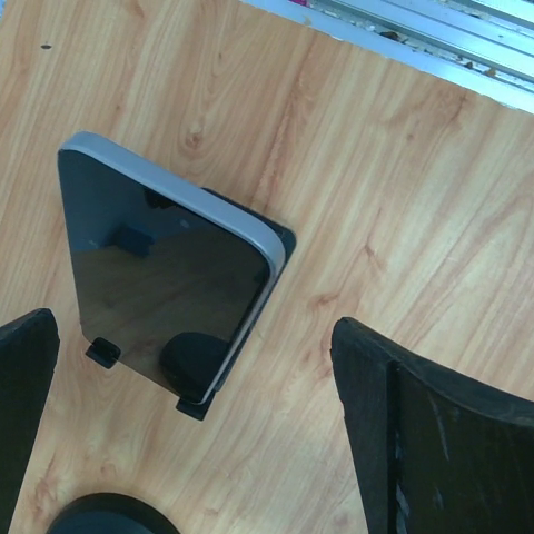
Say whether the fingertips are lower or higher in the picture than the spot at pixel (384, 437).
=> The fingertips are higher in the picture.
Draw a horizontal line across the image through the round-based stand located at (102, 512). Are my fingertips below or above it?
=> In the image, the fingertips are above the round-based stand located at (102, 512).
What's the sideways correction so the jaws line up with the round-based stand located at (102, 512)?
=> 67 mm left, more or less.
